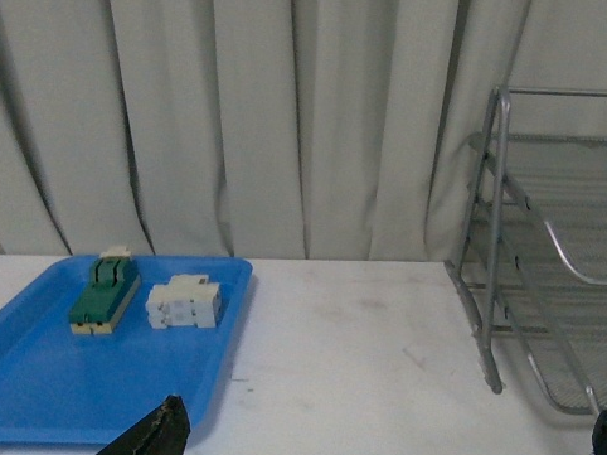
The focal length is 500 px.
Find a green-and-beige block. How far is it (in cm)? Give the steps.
Pixel: (103, 296)
Opposite edges: (86, 286), (127, 307)
Size in the image = √((127 − 86)² + (307 − 286)²) = 46 px
Physical size ≈ 5.4 cm
Depth = focal length × physical size ÷ size in the image = 500 × 5.4 ÷ 46 = 58.7 cm
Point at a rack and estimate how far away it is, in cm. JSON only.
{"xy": [500, 242], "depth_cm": 51.2}
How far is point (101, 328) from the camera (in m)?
0.57
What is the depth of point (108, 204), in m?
0.69
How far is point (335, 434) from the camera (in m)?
0.45
